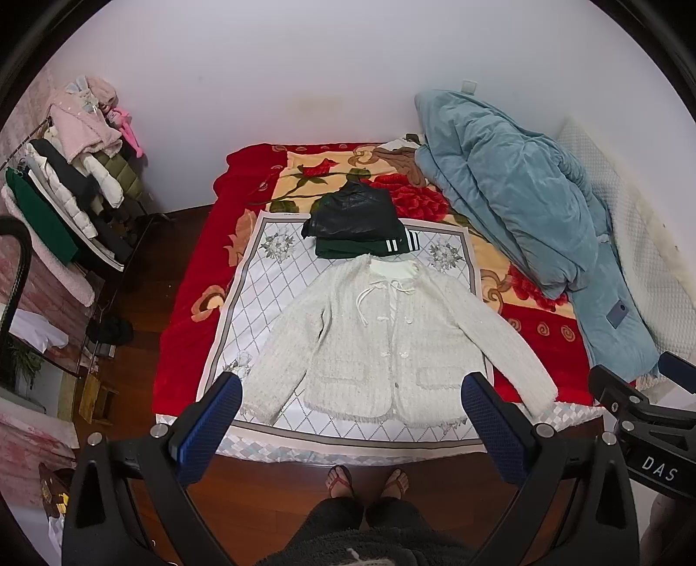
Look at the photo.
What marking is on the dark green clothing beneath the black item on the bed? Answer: White stripes
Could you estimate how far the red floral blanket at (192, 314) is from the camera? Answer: 88.2 centimeters.
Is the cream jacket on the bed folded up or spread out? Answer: The cream jacket is spread out flat with its sleeves extended.
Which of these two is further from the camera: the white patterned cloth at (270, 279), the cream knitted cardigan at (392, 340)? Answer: The white patterned cloth.
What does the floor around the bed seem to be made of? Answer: The floor seems to be made of reddish-brown wood.
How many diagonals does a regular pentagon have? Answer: Five
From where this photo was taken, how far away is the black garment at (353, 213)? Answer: 98.6 centimeters.
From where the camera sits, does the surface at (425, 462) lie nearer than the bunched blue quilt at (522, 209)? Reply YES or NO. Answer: NO.
